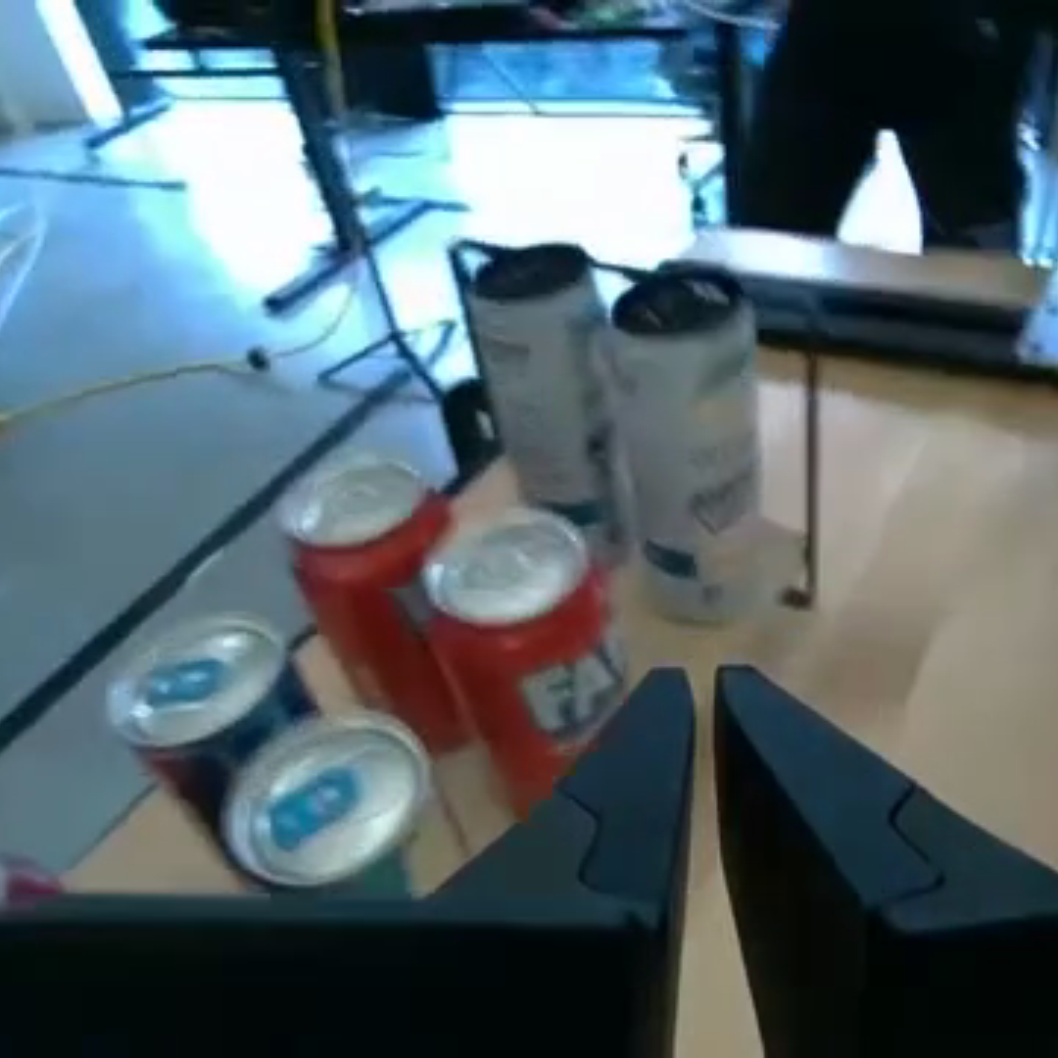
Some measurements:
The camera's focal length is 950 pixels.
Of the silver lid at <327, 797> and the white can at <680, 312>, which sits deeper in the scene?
The white can, by depth.
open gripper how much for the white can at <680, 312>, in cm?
About 5.2 cm, judging by the image.
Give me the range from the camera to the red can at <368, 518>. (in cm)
Approximately 34.9 cm.
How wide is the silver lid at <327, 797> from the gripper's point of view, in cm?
Just about 5.1 cm.
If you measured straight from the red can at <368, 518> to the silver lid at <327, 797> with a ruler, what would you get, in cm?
12.9 cm
